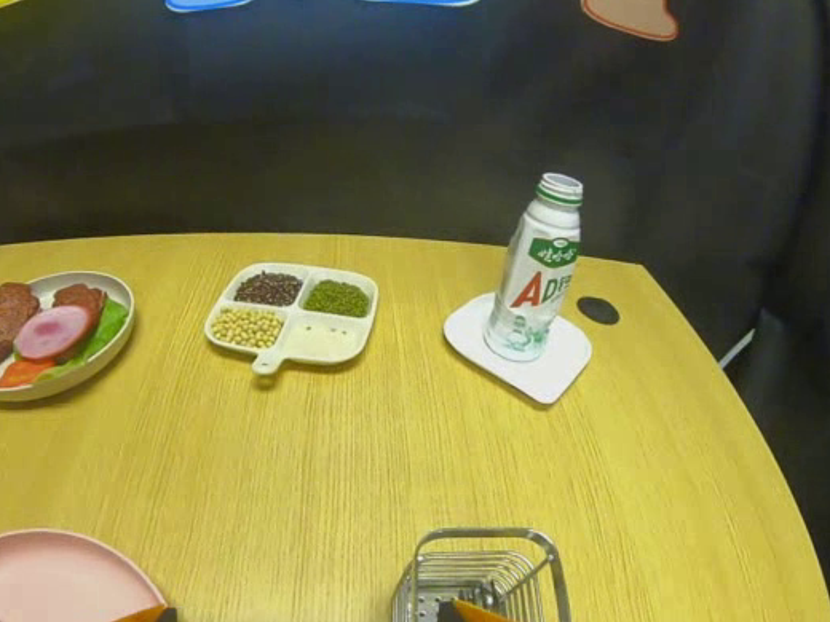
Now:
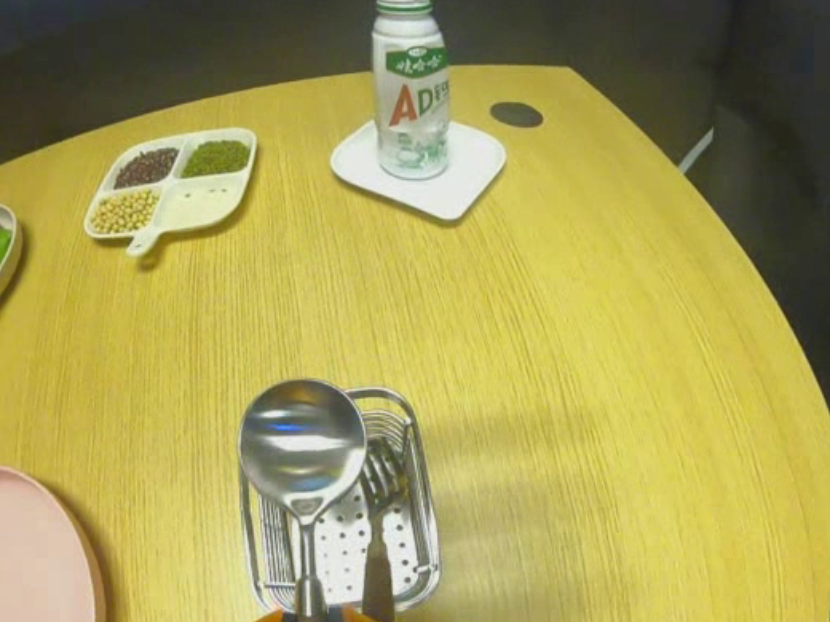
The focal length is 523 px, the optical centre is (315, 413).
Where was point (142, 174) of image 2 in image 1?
[265, 294]
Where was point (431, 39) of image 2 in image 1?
[573, 232]
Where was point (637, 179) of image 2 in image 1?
[692, 382]
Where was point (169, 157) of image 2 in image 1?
[292, 285]
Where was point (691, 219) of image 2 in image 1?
[731, 420]
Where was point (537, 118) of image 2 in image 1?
[614, 316]
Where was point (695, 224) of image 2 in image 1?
[733, 424]
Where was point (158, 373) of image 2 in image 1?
[267, 489]
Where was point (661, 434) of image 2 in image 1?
[695, 599]
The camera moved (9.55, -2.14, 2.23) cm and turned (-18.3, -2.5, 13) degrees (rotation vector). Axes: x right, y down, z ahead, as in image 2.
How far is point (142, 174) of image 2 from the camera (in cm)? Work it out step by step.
Match in image 1: (265, 294)
Lens distortion: too large to triangulate
Estimated depth ≈ 46.5 cm
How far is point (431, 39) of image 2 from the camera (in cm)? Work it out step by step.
Match in image 1: (573, 232)
Lens distortion: too large to triangulate
Estimated depth ≈ 26.9 cm
